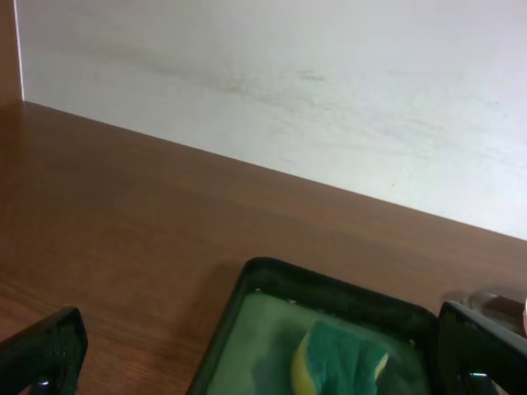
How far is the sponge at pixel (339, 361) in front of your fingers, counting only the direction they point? 4.5 in
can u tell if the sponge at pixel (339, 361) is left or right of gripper Right
